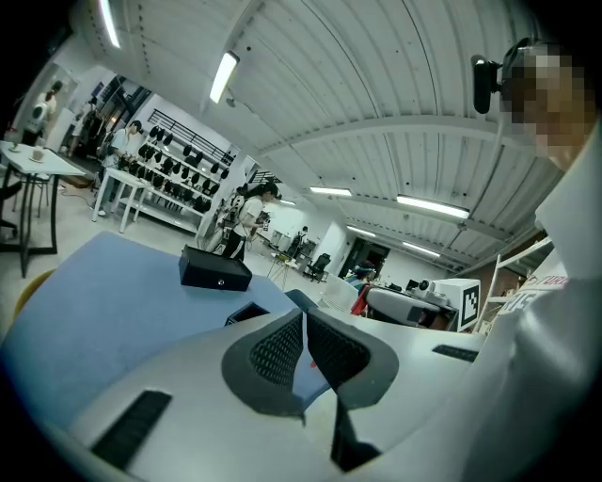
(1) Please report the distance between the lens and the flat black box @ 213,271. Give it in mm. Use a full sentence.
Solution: Seen from the camera, the flat black box @ 213,271 lies at a depth of 407 millimeters.
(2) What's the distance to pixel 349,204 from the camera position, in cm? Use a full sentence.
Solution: The z-distance from the camera to pixel 349,204 is 406.1 centimeters.
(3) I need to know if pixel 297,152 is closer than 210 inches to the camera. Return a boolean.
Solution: True
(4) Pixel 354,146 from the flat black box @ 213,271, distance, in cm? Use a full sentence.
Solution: A string stretched from pixel 354,146 to the flat black box @ 213,271 would measure 255.6 centimeters.
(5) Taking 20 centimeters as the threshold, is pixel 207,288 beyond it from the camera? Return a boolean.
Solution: True
